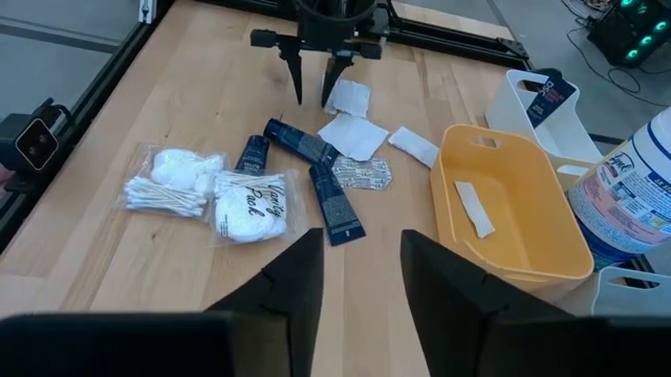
**Question:** Is the dark blue shave butter tube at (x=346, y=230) at a distance of at most 60 cm from the gripper's fingertips, in a straight line? Yes or no?
**Answer:** yes

**Question:** Is the yellow tray at (x=535, y=252) right or left of the gripper's fingertips from this viewpoint?
**Answer:** right

